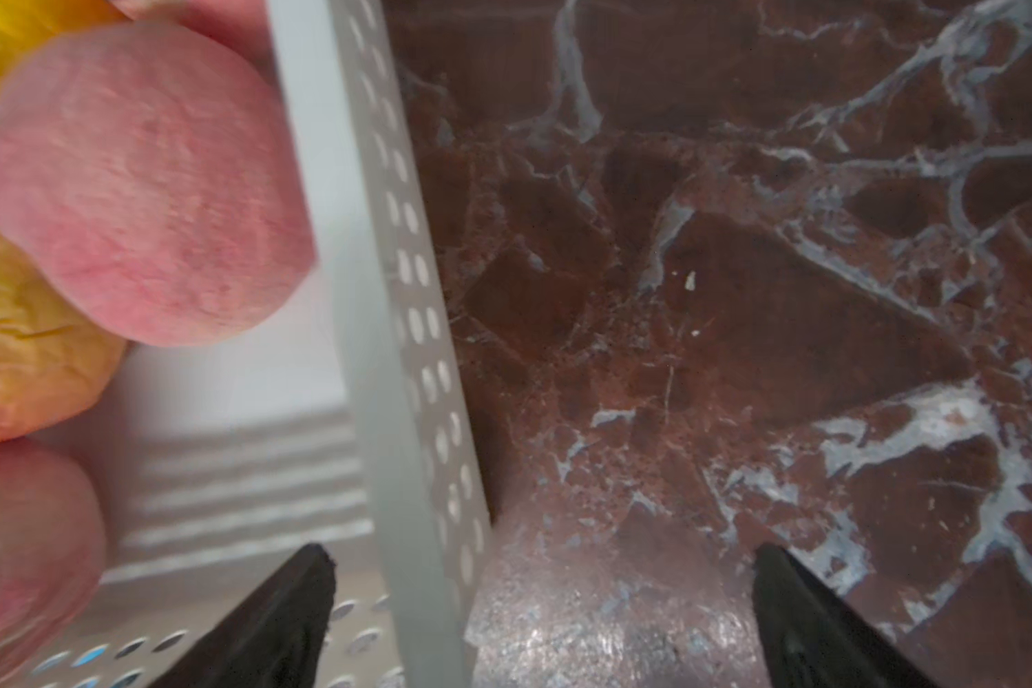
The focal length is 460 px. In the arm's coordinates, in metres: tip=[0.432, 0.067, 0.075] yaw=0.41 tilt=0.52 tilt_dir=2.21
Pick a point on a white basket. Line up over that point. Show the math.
White basket: pixel (248, 449)
Going straight down, the gripper lands at: (564, 470)
Gap right in the image ≈ -0.113 m
Gap up in the image ≈ 0.003 m
Image right, in the arm's axes = (cos(yaw), sin(yaw)) = (cos(0.41), sin(0.41)) = (0.917, 0.399)
Image up, in the arm's axes = (-sin(yaw), cos(yaw)) = (-0.399, 0.917)
Move = gap right × image right + gap up × image up = -0.113 × (0.917, 0.399) + 0.003 × (-0.399, 0.917) = (-0.105, -0.042) m
Goal = tip + move = (0.432, 0.067) + (-0.105, -0.042) = (0.327, 0.025) m
Distance to move = √((-0.105)² + (-0.042)²) = 0.113 m
Lined up already (within 0.02 m)? 0.113 ≥ 0.02, so no
